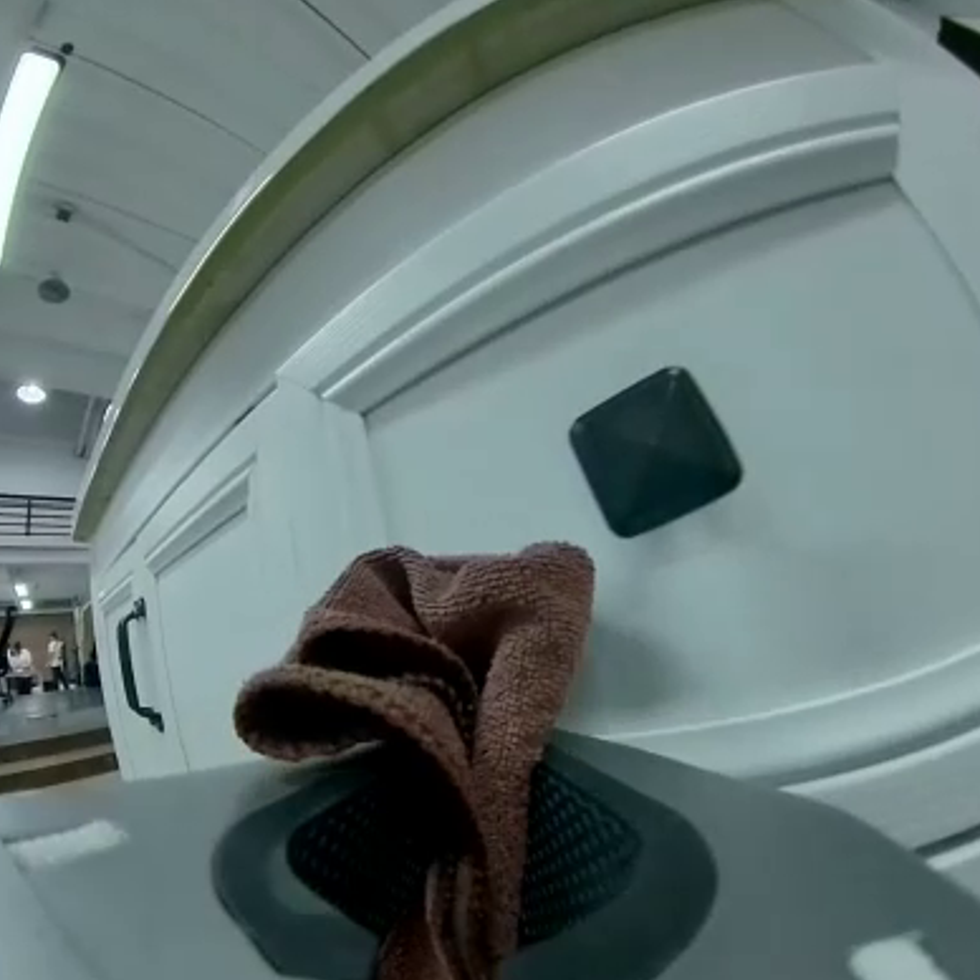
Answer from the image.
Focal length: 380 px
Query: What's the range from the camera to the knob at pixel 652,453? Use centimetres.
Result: 7.7 cm
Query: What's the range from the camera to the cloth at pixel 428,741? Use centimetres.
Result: 7.3 cm
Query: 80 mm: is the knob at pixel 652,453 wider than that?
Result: no
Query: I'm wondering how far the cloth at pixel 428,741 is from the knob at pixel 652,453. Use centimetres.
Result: 7.7 cm
